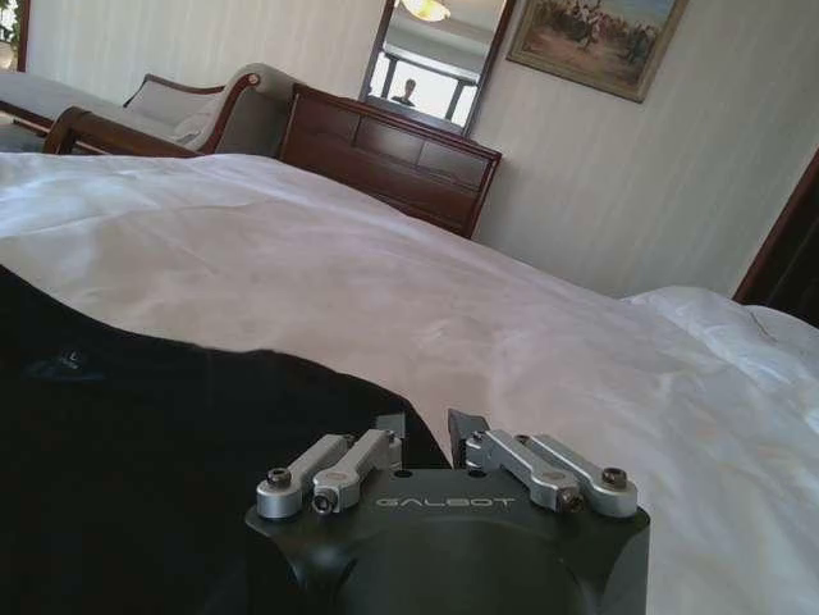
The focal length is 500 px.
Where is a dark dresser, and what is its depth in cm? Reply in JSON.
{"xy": [433, 173], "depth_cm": 261.2}
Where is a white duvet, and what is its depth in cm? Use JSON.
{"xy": [683, 387], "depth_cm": 55.0}
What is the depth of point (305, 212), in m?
0.784
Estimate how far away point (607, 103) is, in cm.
279.3
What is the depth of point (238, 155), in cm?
112.9
